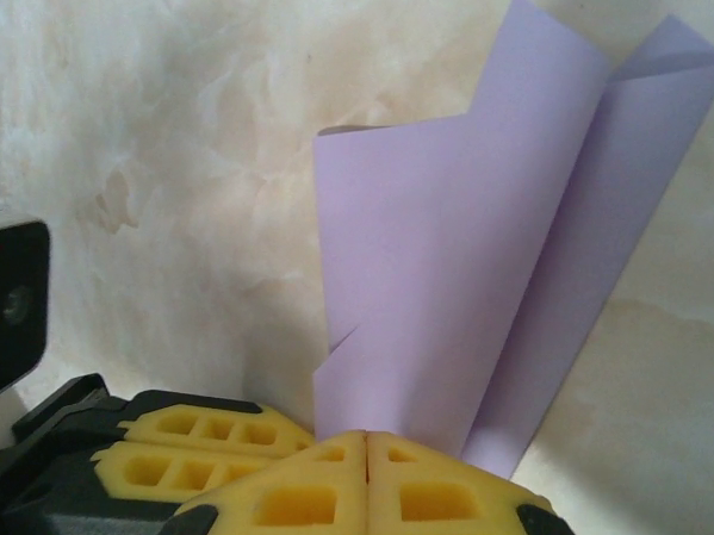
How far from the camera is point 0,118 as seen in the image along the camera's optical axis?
326 mm

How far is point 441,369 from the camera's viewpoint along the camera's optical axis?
0.104 m

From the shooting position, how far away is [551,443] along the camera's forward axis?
91 mm

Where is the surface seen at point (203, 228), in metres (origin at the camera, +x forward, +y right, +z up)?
(0.167, -0.054, 0.014)

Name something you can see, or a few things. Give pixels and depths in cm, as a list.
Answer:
- paper [458, 286]: 9.8 cm

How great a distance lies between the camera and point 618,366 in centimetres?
8.1

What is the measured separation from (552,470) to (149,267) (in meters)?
0.175

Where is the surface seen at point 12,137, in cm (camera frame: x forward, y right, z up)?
(31.6, -23.1, 8.7)

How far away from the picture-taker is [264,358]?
15.5cm

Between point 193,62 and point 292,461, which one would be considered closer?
point 292,461

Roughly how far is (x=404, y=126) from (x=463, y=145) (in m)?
0.016

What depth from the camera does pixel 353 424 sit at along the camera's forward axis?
0.426 feet

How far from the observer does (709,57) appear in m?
0.066

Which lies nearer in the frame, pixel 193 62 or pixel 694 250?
pixel 694 250

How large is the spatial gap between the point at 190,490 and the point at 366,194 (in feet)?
0.266

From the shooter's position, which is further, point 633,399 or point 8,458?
point 8,458

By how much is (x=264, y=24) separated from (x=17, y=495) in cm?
13.3

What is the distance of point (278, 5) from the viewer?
123 millimetres
